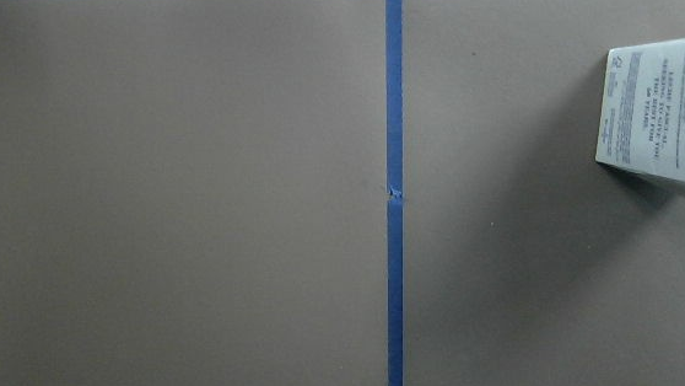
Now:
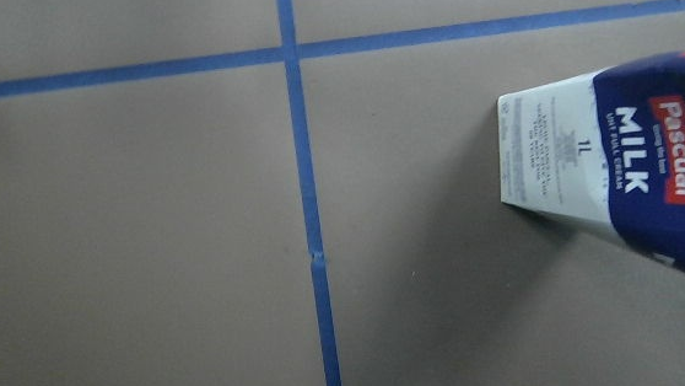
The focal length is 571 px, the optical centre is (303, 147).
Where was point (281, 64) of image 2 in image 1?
out of view
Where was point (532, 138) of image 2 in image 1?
[649, 96]
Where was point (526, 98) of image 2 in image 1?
[648, 53]
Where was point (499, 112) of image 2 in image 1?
[608, 66]
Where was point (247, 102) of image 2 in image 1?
[342, 27]
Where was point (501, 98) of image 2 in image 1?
[612, 52]
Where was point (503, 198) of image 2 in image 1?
[599, 157]
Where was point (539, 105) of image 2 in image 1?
[665, 60]
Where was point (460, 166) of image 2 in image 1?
[557, 119]
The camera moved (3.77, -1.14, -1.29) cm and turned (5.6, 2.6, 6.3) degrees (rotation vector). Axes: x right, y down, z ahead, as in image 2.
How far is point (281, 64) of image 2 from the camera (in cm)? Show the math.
Match in image 1: out of view, so can't triangulate
Depth by eye ≈ 37.1 cm
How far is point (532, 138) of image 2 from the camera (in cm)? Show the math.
Match in image 1: (649, 96)
Lens distortion: small
With the camera's turn undone = (649, 96) rotated by (-5.6, -2.6, -6.3) degrees = (608, 117)
Disparity in x = 608 − 532 = 76 px
Pixels from centre = 608 − 303 = 305 px
Depth = (focal length × move right − pixels from centre × move ahead) ÷ disparity = (571 × 3.77 − 305 × (-1.29)) ÷ 76 = (2152.67 − (-393.45)) ÷ 76 = 2546.12 ÷ 76 = 33.5 cm
